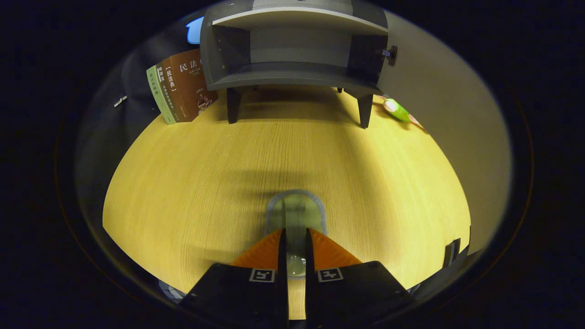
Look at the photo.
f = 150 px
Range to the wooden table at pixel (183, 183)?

21.4 cm.

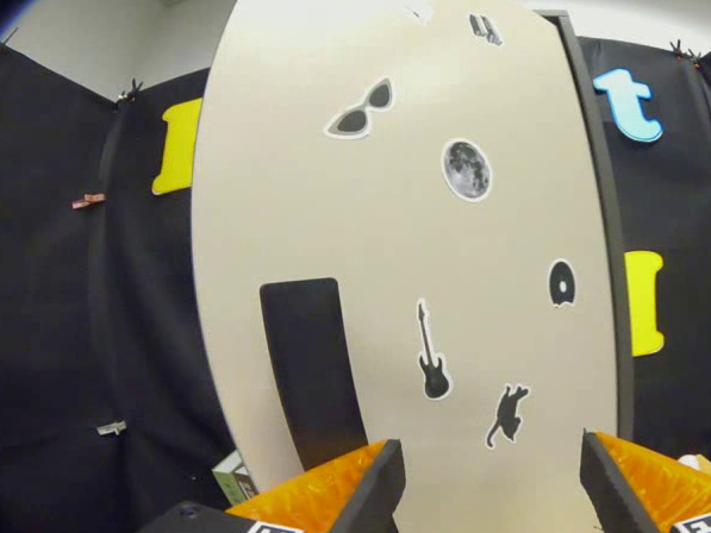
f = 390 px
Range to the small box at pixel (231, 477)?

51.3 cm.

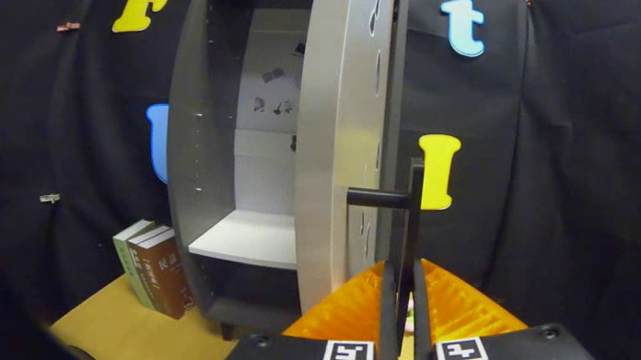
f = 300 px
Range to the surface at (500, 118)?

104.5 cm.

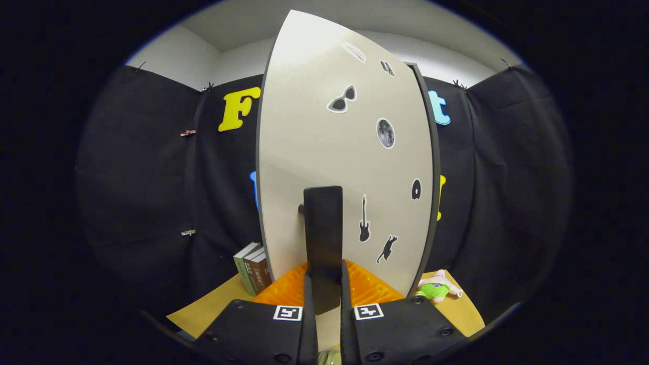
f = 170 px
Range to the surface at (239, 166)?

82.9 cm.

